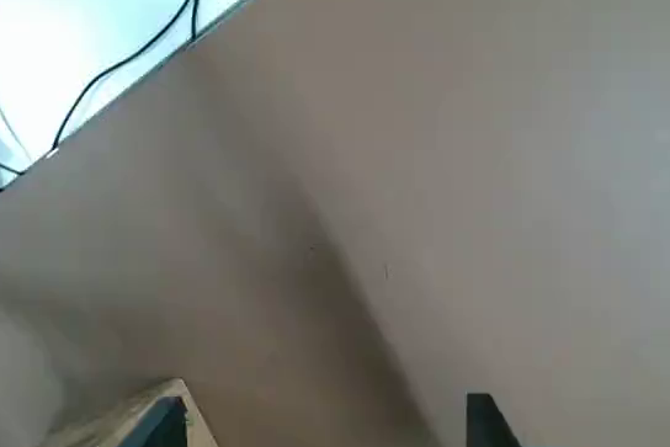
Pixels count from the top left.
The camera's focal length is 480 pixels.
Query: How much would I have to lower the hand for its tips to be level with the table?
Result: about 45.0 cm
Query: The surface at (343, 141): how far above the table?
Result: about 0.0 cm
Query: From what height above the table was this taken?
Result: about 59.9 cm
